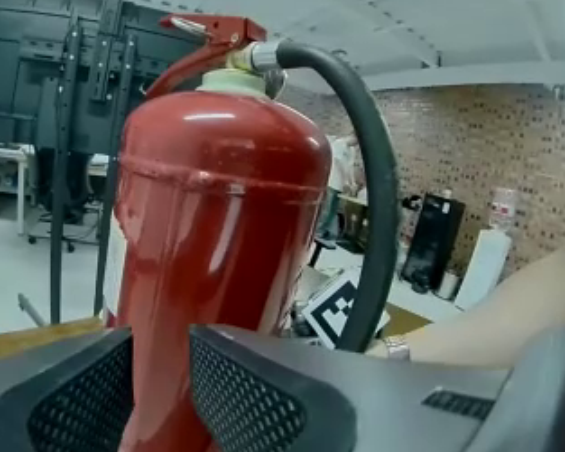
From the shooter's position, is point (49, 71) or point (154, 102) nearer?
point (154, 102)

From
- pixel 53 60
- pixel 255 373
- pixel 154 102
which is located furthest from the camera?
pixel 53 60

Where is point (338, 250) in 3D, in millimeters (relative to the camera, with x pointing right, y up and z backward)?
(793, -345, -4165)

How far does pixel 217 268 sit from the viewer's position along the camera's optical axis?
12.4 centimetres

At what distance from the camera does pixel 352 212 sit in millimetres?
4602

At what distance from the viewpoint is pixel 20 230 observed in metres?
1.699

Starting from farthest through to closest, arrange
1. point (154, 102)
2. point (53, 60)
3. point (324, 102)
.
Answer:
point (324, 102) → point (53, 60) → point (154, 102)

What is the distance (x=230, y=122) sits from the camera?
115 mm

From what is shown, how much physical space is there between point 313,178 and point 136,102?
1.097 metres

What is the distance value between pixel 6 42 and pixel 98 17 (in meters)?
0.415

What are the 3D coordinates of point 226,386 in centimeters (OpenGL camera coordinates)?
(-1.6, -5.7, -9.3)

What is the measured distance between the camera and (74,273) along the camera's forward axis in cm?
161.9

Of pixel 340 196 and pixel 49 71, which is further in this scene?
pixel 340 196

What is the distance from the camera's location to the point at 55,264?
33.22 inches

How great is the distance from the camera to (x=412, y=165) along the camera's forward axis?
397.0cm

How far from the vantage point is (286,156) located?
0.123 metres

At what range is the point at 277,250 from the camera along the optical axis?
137 mm

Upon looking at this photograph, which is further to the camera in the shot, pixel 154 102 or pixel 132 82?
pixel 132 82

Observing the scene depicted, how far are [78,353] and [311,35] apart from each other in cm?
451.1

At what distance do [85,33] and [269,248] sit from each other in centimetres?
116.4

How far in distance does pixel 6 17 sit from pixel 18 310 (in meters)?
1.574

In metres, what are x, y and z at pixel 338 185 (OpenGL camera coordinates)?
(0.853, 0.592, -4.357)

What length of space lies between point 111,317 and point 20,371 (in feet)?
0.319
